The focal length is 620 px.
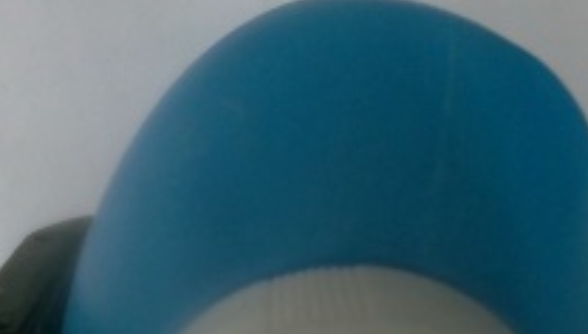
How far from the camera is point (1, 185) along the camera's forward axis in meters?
0.22

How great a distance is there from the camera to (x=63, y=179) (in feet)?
0.72

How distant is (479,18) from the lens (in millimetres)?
224

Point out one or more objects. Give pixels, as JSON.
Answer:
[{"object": "bottle", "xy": [343, 148]}]

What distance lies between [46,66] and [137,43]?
0.110 feet

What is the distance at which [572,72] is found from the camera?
230 mm

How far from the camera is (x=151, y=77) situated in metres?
0.22

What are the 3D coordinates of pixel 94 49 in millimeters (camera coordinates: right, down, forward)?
(-70, -41, 212)

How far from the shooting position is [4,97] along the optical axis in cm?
21.2

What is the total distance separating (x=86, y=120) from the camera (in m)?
0.22

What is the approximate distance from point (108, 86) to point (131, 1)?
3.0cm

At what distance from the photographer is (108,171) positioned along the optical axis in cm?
22.0

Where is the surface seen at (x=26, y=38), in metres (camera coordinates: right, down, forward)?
(-0.094, -0.045, 0.210)
